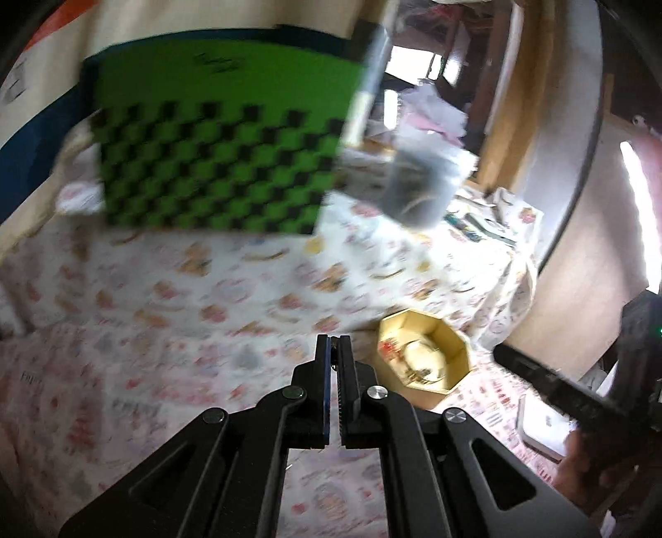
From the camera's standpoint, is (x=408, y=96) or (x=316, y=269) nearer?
(x=316, y=269)

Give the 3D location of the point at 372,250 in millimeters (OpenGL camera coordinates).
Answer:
(41, 25, -241)

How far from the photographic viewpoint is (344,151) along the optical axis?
286 mm

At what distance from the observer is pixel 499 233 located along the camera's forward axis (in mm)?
329

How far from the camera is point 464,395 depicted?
0.259m

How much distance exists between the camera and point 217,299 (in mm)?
234

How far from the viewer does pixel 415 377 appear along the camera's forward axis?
267mm

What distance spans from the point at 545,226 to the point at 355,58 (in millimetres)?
436

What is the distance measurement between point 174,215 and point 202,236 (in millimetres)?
39

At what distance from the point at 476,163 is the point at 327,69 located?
0.419m

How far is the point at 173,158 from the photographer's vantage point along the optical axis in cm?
12.4

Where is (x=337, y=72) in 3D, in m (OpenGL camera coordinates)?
(0.005, 0.119, -0.113)

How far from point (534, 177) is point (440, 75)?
2.123 feet

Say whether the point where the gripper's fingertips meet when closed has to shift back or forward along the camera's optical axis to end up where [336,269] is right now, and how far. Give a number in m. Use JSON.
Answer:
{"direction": "forward", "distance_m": 0.115}

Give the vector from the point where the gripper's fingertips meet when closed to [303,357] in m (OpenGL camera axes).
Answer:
(-0.028, -0.053, -0.136)

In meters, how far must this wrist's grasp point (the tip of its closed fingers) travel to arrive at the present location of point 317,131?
0.124

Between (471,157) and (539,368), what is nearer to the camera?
(539,368)

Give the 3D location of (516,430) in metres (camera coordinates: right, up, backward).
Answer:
(0.256, -0.211, -0.229)

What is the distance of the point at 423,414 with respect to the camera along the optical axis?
7.2 centimetres

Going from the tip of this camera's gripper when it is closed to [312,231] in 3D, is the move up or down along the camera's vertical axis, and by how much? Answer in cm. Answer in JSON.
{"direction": "up", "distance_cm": 6.9}

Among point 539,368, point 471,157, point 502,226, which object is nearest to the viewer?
point 539,368

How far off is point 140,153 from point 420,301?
329mm

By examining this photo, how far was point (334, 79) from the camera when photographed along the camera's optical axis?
11.6 centimetres

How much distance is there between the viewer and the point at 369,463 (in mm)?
182

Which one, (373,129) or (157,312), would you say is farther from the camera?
(373,129)

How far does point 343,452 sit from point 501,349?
16.0cm

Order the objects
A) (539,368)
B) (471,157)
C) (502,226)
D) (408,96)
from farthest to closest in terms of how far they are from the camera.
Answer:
(502,226)
(408,96)
(471,157)
(539,368)
